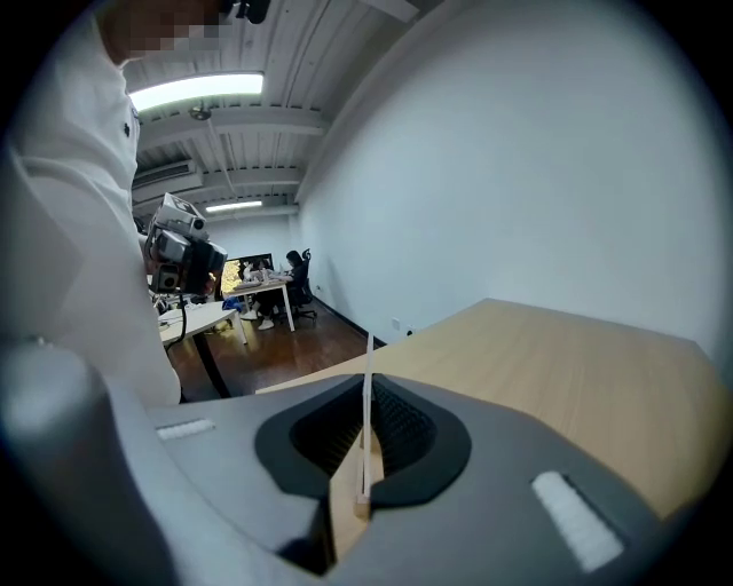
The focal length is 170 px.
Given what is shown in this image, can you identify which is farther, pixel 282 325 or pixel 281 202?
pixel 281 202

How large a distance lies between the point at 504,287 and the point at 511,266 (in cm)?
10.6

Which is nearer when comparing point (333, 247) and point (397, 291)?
point (397, 291)

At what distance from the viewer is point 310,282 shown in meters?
4.05

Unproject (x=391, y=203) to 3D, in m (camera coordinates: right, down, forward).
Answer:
(0.177, -0.675, 1.231)

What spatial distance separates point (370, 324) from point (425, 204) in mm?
1345

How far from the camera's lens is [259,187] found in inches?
141.12

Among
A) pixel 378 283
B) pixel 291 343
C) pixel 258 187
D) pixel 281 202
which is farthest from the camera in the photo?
pixel 281 202

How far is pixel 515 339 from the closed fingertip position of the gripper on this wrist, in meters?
0.53

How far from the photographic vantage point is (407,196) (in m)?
1.08

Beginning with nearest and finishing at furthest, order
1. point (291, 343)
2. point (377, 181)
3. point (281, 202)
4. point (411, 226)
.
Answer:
point (411, 226) → point (377, 181) → point (291, 343) → point (281, 202)

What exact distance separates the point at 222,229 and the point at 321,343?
14.982ft

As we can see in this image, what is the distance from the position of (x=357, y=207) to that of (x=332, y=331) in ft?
5.32

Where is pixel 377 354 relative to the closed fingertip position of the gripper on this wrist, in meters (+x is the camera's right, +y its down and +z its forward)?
(0.032, 0.114, 0.337)

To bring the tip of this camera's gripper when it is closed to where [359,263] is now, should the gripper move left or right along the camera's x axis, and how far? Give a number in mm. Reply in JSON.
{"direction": "left", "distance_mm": 89}

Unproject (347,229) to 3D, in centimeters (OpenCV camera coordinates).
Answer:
(-23.5, -71.9, 193.0)

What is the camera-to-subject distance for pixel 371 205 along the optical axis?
56.83 inches

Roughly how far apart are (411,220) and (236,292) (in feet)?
7.50

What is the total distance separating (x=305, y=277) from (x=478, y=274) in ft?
7.76

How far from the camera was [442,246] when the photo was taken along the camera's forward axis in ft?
3.08

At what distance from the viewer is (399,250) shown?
4.174 feet

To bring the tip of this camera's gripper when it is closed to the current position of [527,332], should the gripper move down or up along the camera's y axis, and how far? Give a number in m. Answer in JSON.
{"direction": "down", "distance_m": 0.074}

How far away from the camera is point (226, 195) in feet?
11.04

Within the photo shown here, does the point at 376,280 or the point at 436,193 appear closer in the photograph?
the point at 436,193

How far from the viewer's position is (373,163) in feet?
4.20

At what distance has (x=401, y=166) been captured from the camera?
1.05 meters

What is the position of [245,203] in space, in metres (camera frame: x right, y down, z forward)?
(-2.703, -1.957, 3.118)
